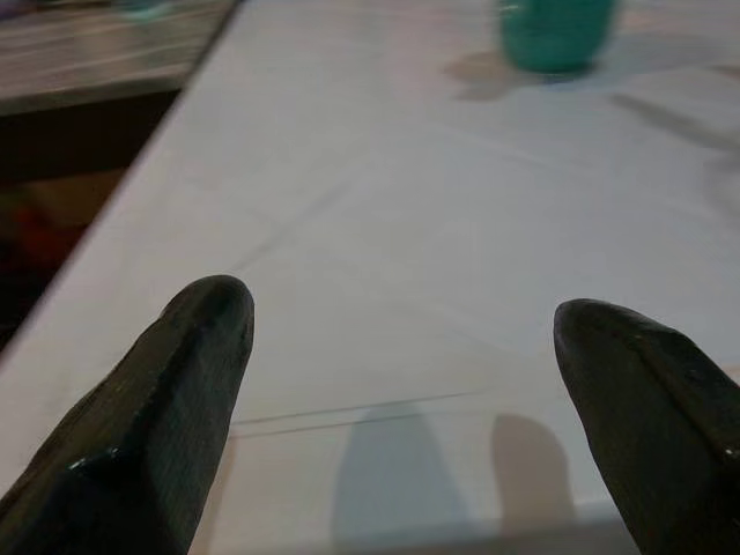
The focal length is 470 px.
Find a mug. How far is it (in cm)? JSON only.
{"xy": [555, 32], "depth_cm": 28.4}
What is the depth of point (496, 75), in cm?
30.9
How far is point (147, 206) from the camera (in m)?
0.231
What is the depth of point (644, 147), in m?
0.219
